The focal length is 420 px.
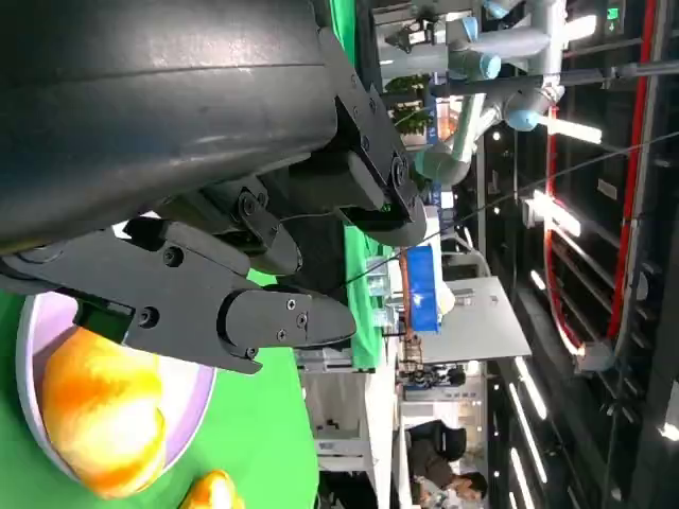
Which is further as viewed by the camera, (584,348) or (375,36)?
(584,348)

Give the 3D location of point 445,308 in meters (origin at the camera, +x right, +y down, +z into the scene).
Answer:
(0.278, 0.146, 1.170)

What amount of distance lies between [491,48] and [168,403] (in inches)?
60.68

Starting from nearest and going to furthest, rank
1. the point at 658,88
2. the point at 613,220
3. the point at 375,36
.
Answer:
the point at 375,36
the point at 658,88
the point at 613,220

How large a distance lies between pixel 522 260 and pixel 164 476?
20.910ft

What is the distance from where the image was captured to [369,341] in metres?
1.055

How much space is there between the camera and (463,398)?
519.0cm

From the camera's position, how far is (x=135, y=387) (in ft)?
0.745

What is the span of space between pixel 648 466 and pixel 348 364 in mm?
3716

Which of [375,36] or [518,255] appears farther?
[518,255]

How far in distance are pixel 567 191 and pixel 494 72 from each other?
4515mm

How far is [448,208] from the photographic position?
596.0 centimetres

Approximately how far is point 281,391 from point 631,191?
402.2 centimetres

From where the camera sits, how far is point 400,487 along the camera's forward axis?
2.193 meters

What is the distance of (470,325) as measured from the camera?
4.817 ft

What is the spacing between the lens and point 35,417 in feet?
0.666

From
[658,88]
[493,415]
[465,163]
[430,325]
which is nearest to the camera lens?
[430,325]

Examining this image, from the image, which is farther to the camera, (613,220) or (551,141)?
(551,141)

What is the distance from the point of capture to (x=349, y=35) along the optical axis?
0.901m

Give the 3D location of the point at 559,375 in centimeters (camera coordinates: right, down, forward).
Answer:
(238.6, 134.2, 462.3)

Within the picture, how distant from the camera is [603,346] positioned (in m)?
4.205

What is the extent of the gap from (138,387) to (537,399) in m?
5.419

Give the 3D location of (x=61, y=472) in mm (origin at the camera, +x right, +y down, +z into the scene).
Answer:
(-164, 125, 238)
